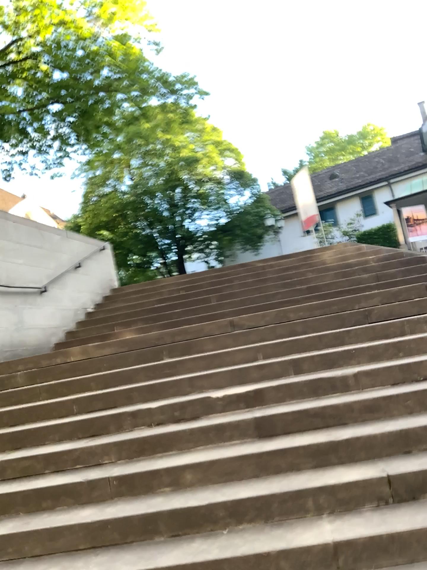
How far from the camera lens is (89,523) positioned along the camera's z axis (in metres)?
2.70

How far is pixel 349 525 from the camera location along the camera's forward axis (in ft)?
7.59

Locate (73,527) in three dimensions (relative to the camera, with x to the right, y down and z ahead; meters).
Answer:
(-0.78, 1.40, 2.69)

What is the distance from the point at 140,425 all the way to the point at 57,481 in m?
0.71

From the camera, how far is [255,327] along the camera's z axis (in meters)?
4.78

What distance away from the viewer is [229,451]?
3057 millimetres

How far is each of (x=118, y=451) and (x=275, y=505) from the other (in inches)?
48.5

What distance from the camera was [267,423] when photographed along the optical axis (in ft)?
10.8

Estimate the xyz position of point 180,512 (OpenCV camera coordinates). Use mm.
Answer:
(-179, 1294, 2643)

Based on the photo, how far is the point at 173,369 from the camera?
4.30 meters

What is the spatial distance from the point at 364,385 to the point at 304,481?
1077 millimetres

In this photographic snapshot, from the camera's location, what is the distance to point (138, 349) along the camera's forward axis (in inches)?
191

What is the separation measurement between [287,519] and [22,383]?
3.04 meters

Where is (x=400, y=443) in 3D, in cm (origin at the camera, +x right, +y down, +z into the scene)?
(111, 97, 281)

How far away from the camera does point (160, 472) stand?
3014mm

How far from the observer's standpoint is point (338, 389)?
3500 mm
